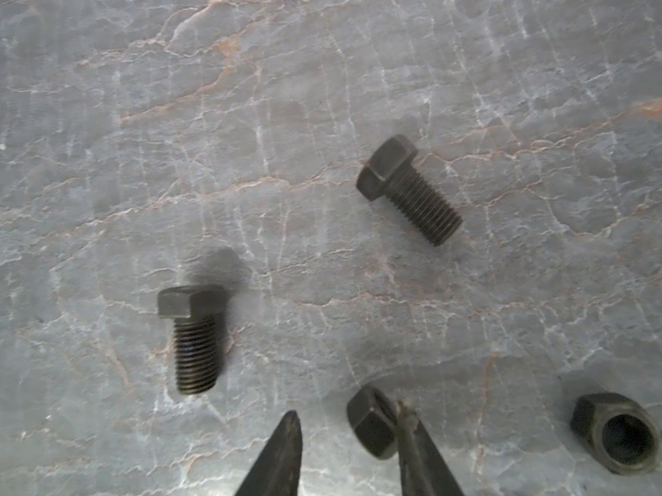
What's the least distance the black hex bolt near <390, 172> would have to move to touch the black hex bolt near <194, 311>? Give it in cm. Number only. 6.7
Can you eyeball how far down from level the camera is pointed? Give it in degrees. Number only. 75
